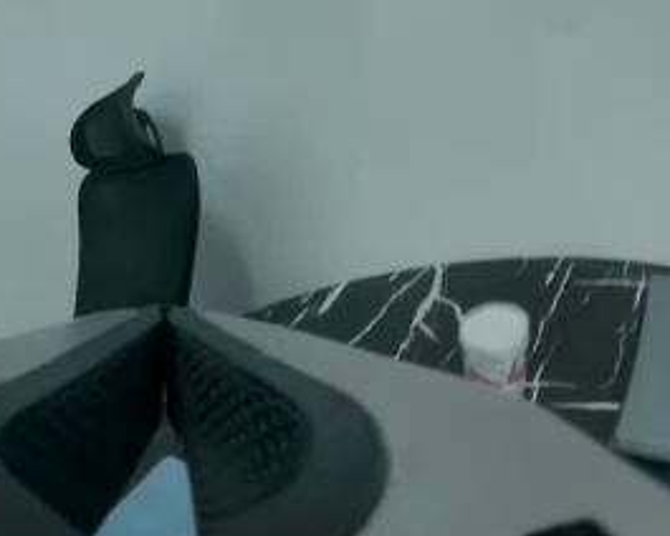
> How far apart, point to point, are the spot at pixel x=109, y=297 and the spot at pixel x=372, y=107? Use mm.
631 mm.
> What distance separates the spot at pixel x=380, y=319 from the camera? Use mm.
538 mm.
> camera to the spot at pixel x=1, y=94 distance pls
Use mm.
679 mm.
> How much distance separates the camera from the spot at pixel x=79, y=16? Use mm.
710 mm.
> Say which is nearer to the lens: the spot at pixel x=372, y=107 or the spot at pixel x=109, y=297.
The spot at pixel x=372, y=107.
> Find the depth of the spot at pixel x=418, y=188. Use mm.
606 mm.
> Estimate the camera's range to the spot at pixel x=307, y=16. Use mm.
524 mm.
